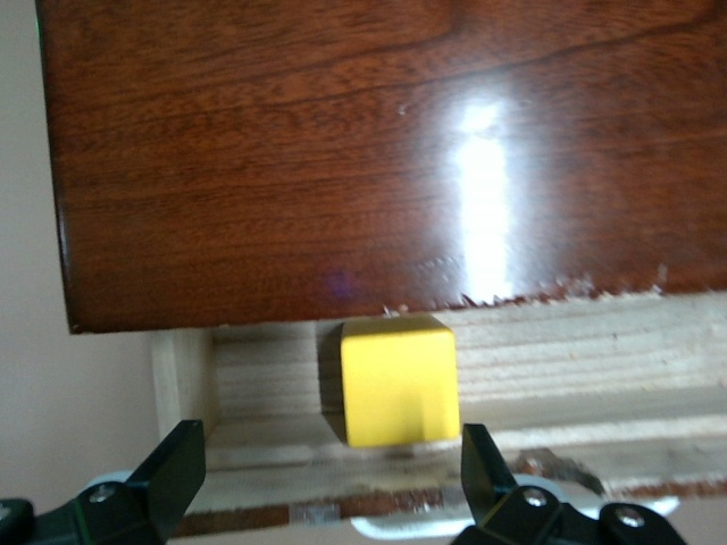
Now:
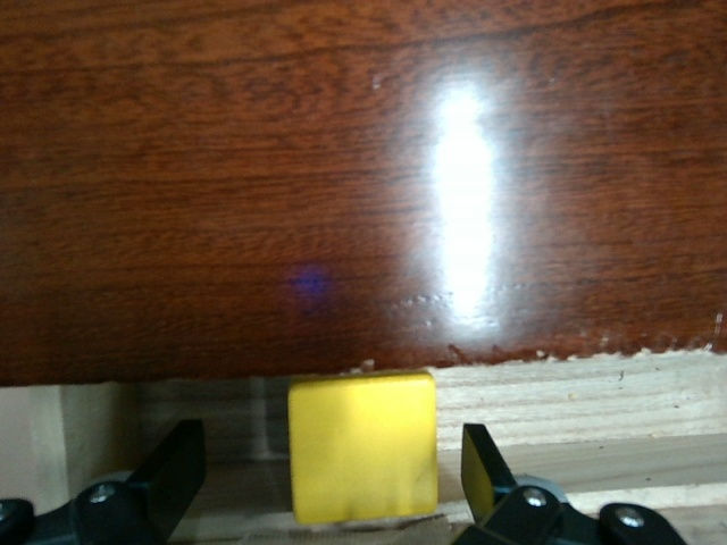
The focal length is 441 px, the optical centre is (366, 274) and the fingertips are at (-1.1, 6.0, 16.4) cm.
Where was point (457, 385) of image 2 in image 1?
[474, 347]
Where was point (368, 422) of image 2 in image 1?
[403, 367]
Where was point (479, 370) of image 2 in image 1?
[492, 334]
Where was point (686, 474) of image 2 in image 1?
[668, 411]
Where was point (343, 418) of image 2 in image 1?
[383, 364]
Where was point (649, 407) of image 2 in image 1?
[640, 363]
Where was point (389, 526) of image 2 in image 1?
[421, 453]
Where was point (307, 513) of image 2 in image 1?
[357, 441]
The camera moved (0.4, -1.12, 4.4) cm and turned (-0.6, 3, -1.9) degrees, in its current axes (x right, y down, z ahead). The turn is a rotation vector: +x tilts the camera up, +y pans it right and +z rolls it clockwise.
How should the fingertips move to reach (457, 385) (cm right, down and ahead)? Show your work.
Same point in image 1: (474, 347)
Lens distortion: small
Without the rotation = (474, 347) rotated by (0.6, -3, 1.9) degrees = (447, 345)
Disparity in y = 345 - 385 = -40 px
Pixels from centre = 345 - 274 = 71 px
Depth = (focal length · move down - pixels from centre · move ahead) / disparity = (441 · (-1.12) - 71 · 4.4) / (-40) = (-493.92 - 312.4) / (-40) = -806.32 / (-40) = 20.2 cm
Right of the camera = (x - centre x) · depth / focal length = (457 - 366) · 20.2 / 441 = 4.2 cm
Down from the camera = (y - centre y) · depth / focal length = (385 - 274) · 20.2 / 441 = 5.1 cm
Offset = (right, down, depth) - fingertips = (4.2, 5.1, 20.2) - (-1.1, 6.0, 16.4) = (5.3, -0.9, 3.8) cm
If I closed now, would that point be between the fingertips? no
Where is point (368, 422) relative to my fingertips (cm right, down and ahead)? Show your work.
Same point in image 1: (403, 367)
Lens distortion: small
Without the rotation = (403, 367) rotated by (0.6, -3, 1.9) degrees = (377, 363)
Disparity in y = 363 - 422 = -59 px
Pixels from centre = 363 - 274 = 89 px
Depth = (focal length · move down - pixels from centre · move ahead) / disparity = (441 · (-1.12) - 89 · 4.4) / (-59) = (-493.92 - 391.6) / (-59) = -885.52 / (-59) = 15.0 cm
Right of the camera = (x - centre x) · depth / focal length = (368 - 366) · 15.0 / 441 = 0.1 cm
Down from the camera = (y - centre y) · depth / focal length = (422 - 274) · 15.0 / 441 = 5.0 cm
Offset = (right, down, depth) - fingertips = (0.1, 5.0, 15.0) - (-1.1, 6.0, 16.4) = (1.2, -1.0, -1.4) cm
If I closed now, would that point be between the fingertips? maybe
